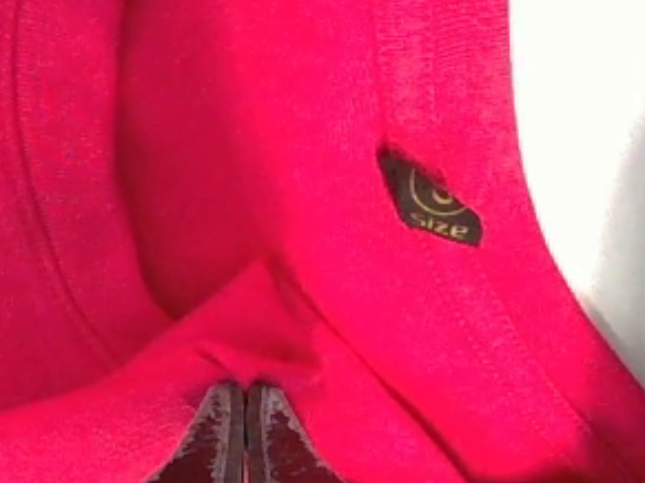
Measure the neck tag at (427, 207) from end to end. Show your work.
Actual size ≈ 2.3 cm
Edge pixels: (380, 164), (469, 244)
Size in the image = √((469 − 380)² + (244 − 164)²) = 120 px
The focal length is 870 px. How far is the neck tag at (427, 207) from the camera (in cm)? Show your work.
Depth = focal length × actual size / size in the image = 870 × 2.3 / 120 = 16.7 cm
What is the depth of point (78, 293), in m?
0.180
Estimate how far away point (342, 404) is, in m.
0.177
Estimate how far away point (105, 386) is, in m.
0.175
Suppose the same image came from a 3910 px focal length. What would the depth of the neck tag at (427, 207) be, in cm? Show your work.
Depth = focal length × actual size / size in the image = 3910 × 2.3 / 120 = 74.9 cm
